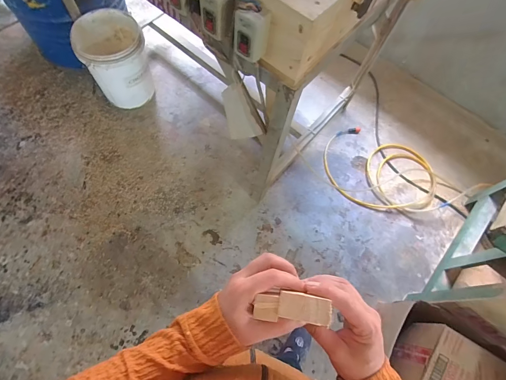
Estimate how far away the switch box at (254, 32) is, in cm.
61.0
